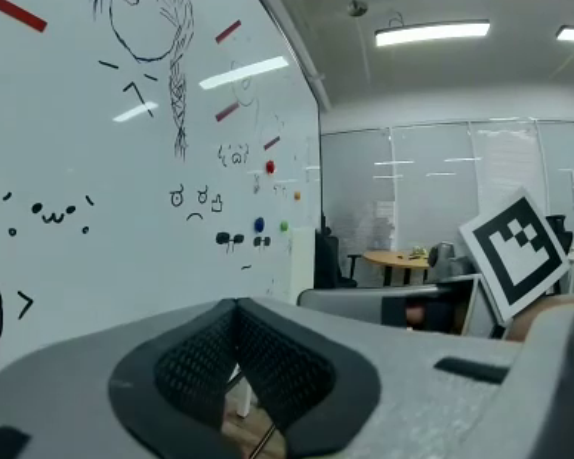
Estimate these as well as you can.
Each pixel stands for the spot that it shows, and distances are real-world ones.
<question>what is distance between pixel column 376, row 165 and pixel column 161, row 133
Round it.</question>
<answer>317 cm</answer>
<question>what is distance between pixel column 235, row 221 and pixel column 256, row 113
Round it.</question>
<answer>23 cm</answer>
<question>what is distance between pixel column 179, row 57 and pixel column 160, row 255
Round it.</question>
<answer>25 cm</answer>
